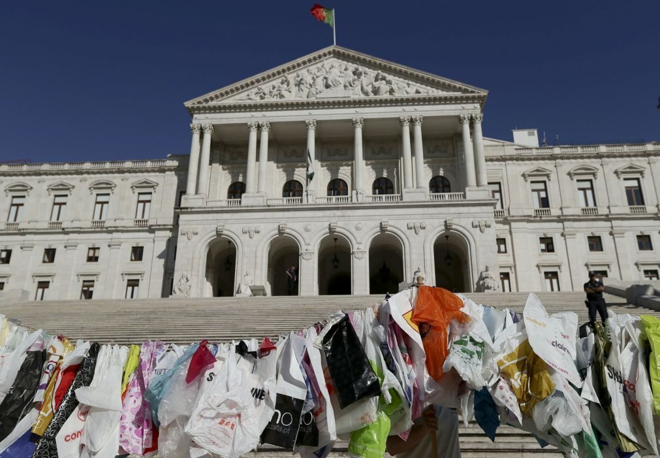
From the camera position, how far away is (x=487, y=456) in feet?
23.5

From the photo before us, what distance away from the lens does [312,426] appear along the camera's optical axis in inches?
197

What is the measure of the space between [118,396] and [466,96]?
32.9 metres

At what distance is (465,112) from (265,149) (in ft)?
44.5

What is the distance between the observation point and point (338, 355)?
512cm

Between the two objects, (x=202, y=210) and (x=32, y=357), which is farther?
(x=202, y=210)

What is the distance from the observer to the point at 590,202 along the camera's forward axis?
36.6 meters

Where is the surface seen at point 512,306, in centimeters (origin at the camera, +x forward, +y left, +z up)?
(2019, -716, -302)

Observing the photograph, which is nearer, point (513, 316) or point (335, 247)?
point (513, 316)

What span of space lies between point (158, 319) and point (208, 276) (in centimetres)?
1459

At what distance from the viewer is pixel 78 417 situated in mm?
5238

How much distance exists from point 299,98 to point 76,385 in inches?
1247

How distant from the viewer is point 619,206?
118ft

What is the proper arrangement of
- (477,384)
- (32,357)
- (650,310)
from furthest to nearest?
1. (650,310)
2. (32,357)
3. (477,384)

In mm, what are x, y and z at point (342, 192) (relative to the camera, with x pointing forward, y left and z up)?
(36844, -886, 2612)

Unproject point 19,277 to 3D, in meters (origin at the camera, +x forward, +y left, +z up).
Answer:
(37.16, 22.39, -3.48)

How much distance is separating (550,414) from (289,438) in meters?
2.43

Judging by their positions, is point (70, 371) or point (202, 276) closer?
point (70, 371)

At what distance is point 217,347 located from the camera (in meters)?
5.46

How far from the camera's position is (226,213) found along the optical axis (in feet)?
108

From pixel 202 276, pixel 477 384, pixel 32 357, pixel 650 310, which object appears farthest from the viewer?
pixel 202 276

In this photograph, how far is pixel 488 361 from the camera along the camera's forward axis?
4961mm

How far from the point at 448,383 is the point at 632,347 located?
1808mm
